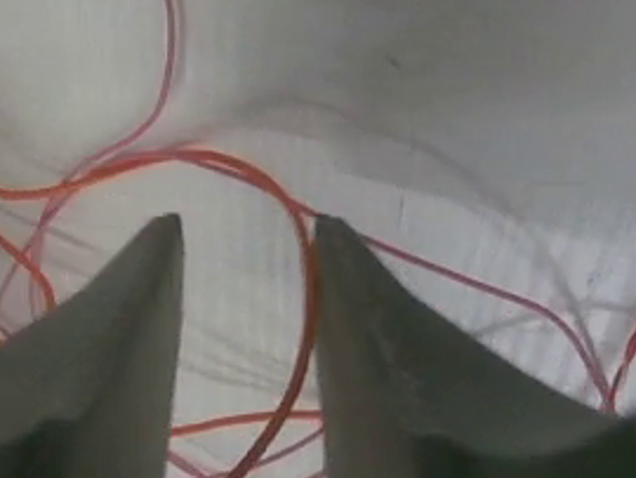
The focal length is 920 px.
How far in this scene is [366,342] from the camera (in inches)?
3.73

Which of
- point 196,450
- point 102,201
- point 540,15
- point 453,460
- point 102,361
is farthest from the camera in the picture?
point 196,450

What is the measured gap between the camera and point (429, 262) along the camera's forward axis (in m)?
0.17

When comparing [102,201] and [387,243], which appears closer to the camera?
[387,243]

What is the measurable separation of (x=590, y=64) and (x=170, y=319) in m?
0.07

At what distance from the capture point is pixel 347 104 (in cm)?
15.8

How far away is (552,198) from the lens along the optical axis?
0.508 ft

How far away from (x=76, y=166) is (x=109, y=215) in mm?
13

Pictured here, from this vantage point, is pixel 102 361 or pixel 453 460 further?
pixel 102 361

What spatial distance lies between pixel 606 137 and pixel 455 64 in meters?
0.03

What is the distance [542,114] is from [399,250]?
0.128 feet

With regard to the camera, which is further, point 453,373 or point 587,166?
point 587,166

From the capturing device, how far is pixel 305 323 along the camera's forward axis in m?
0.19

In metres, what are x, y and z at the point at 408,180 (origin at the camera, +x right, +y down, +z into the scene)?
(0.016, -0.011, 0.162)

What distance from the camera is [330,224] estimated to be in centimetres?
14.0

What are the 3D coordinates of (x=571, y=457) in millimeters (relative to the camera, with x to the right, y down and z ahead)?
(11, 9, 41)

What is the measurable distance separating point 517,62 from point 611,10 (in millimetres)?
16

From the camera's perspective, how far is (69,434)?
6.6 cm

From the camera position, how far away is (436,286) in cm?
17.3

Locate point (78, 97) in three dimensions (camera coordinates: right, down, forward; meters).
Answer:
(-0.048, -0.028, 0.179)

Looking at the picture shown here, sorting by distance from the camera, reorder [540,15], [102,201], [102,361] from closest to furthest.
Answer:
[102,361] < [540,15] < [102,201]

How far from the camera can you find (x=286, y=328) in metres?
0.19
